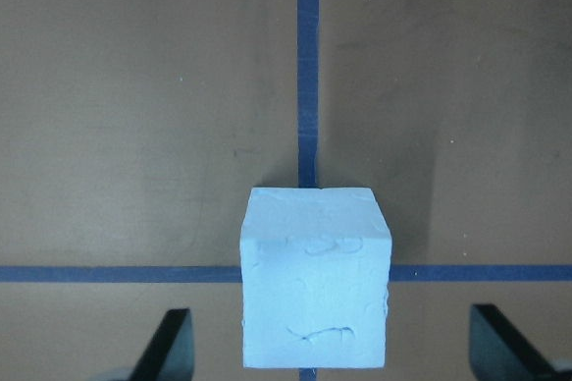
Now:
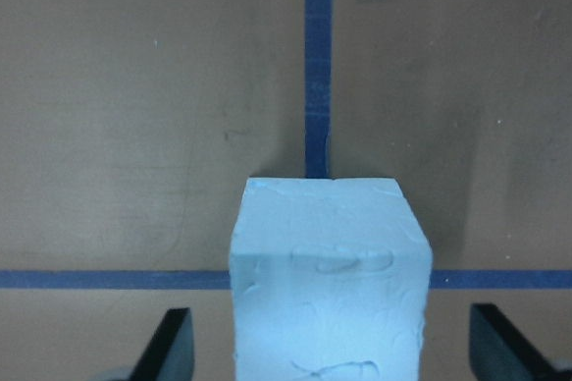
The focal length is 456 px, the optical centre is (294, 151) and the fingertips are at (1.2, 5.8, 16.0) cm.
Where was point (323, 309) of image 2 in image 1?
[311, 284]
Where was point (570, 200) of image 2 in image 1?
[512, 206]
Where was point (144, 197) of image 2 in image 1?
[168, 204]
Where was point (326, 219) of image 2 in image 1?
[313, 216]
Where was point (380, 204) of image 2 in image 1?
[356, 206]
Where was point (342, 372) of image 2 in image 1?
[327, 336]
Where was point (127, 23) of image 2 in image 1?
[159, 64]
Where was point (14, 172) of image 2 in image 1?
[62, 183]
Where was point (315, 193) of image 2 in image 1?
[306, 199]
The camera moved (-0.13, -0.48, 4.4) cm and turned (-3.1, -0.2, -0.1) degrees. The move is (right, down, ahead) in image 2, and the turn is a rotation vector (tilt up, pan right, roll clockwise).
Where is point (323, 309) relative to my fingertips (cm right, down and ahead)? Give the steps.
Match in image 1: (311, 284)
Lens distortion: small
Corrected for the turn = (311, 284) rotated by (3.1, 0.2, 0.1) degrees = (312, 258)
Parallax in y = 258 − 309 = -51 px
Pixels from centre = 258 − 151 = 107 px
Depth = (focal length × move down − pixels from centre × move ahead) ÷ parallax = (456 × (-0.48) − 107 × 4.4) ÷ (-51) = (-218.88 − 470.8) ÷ (-51) = -689.68 ÷ (-51) = 13.5 cm
Right of the camera = (x − centre x) × depth ÷ focal length = (323 − 294) × 13.5 ÷ 456 = 0.9 cm
Down from the camera = (y − centre y) × depth ÷ focal length = (309 − 151) × 13.5 ÷ 456 = 4.7 cm
Offset = (right, down, depth) − fingertips = (0.9, 4.7, 13.5) − (1.2, 5.8, 16.0) = (-0.3, -1.1, -2.5) cm
If I closed now, would that point be between the fingertips? maybe
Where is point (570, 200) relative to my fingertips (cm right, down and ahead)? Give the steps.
Match in image 1: (512, 206)
Lens distortion: small
Corrected for the turn = (512, 206) rotated by (3.1, 0.2, 0.1) degrees = (513, 182)
Parallax in x = 513 − 570 = -57 px
Pixels from centre = 513 − 294 = 219 px
Depth = (focal length × move right − pixels from centre × move ahead) ÷ parallax = (456 × (-0.13) − 219 × 4.4) ÷ (-57) = (-59.28 − 963.6) ÷ (-57) = -1022.88 ÷ (-57) = 17.9 cm
Right of the camera = (x − centre x) × depth ÷ focal length = (570 − 294) × 17.9 ÷ 456 = 10.8 cm
Down from the camera = (y − centre y) × depth ÷ focal length = (200 − 151) × 17.9 ÷ 456 = 1.9 cm
Offset = (right, down, depth) − fingertips = (10.8, 1.9, 17.9) − (1.2, 5.8, 16.0) = (9.6, -3.9, 1.9) cm
If I closed now, would that point be between the fingertips? no
